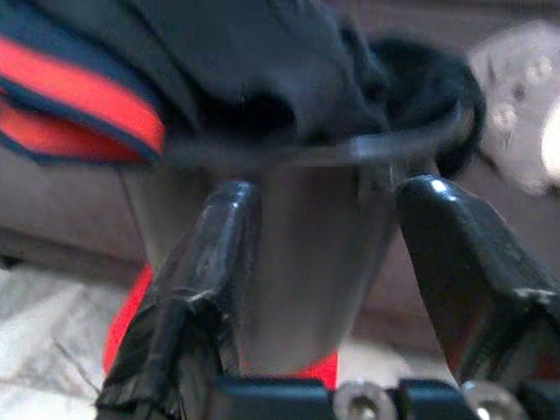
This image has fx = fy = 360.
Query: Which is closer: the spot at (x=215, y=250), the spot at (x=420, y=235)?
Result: The spot at (x=215, y=250).
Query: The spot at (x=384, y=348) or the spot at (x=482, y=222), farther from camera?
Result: The spot at (x=384, y=348).
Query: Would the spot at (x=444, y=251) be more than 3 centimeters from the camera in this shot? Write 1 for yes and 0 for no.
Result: 1
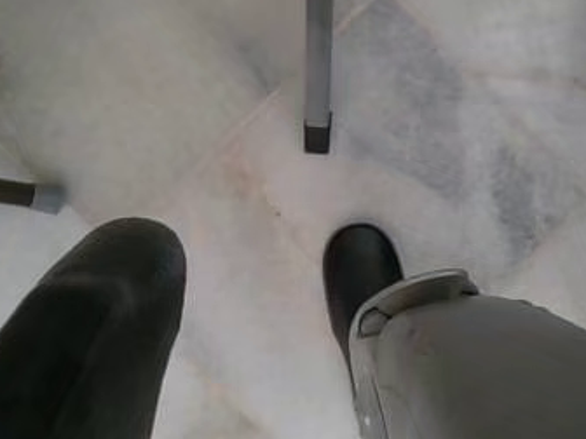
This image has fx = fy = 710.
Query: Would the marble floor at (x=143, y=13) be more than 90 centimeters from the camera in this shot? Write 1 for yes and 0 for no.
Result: 0
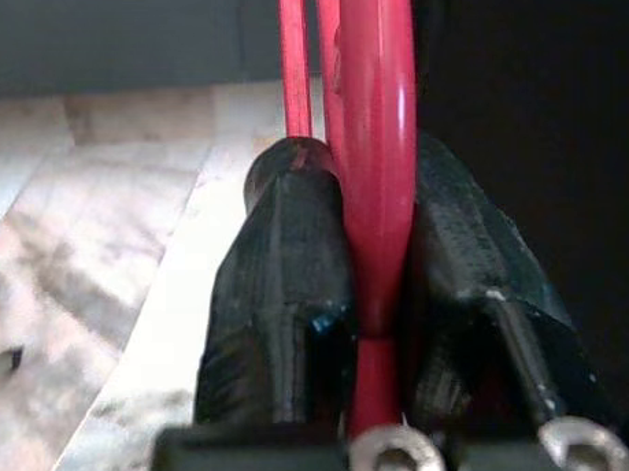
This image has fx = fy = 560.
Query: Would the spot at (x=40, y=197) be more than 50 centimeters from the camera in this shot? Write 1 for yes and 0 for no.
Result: 1
